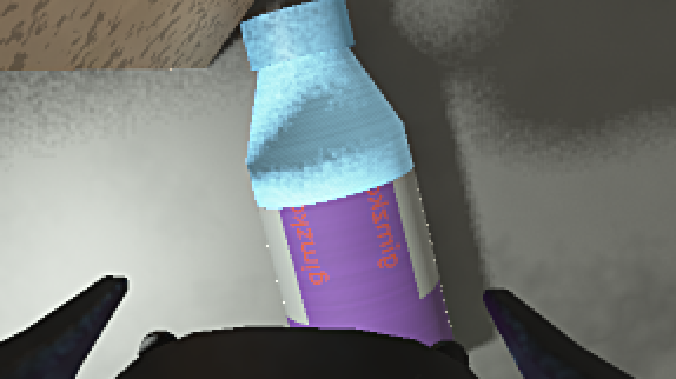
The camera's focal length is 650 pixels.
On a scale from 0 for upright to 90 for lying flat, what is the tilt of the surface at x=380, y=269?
approx. 72°
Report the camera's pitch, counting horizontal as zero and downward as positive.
approx. 79°
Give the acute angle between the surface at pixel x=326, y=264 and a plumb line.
approx. 74°
